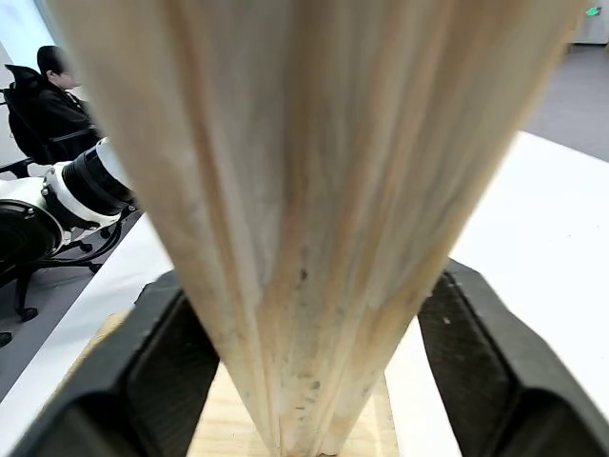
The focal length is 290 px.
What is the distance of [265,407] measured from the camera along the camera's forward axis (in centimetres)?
8.2

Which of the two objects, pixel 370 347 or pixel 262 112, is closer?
pixel 262 112

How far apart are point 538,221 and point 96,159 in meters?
0.454

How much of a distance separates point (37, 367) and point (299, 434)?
32.2 cm

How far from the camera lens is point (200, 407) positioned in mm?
70

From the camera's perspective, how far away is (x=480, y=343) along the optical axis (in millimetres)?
57

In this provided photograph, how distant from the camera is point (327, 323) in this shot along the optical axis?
6.4 centimetres

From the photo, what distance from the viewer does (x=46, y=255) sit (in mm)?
299

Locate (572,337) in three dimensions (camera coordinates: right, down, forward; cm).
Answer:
(18.4, 6.8, 20.6)

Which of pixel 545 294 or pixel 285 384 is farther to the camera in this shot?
pixel 545 294

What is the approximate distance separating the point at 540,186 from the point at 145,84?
0.456 meters

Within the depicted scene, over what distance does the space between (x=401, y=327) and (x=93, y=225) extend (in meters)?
0.348

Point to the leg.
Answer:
(304, 190)

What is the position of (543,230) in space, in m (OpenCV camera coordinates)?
(0.239, -0.012, 0.303)

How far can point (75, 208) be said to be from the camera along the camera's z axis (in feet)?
0.943

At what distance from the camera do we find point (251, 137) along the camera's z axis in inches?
1.92

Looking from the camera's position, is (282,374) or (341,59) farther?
(282,374)

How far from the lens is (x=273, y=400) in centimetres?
7.9
